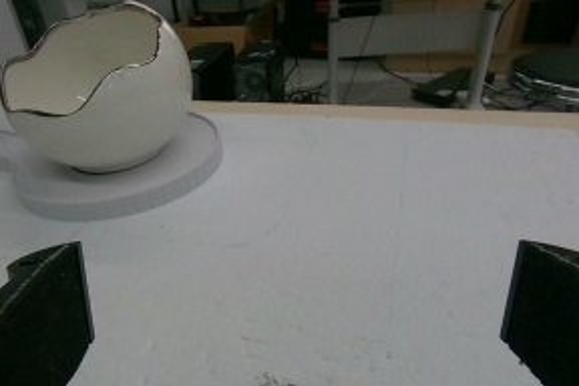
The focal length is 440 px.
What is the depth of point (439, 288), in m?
0.220
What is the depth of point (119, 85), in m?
0.268
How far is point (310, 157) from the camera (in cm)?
34.2
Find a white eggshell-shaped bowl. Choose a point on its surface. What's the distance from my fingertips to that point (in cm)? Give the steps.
Where the fingertips would meet: pixel (283, 266), depth ~ 11.2 cm
White eggshell-shaped bowl: pixel (97, 93), depth ~ 26.5 cm
Forward = object depth - fingertip depth = 26.5 - 11.2 = 15.3 cm
Right of the fingertips ~ -10.1 cm
Down from the fingertips ~ -9.6 cm
Straight-line distance = sqrt(forward**2 + right**2 + down**2) = sqrt(15.3**2 + (-10.1)**2 + (-9.6)**2) = 20.7 cm
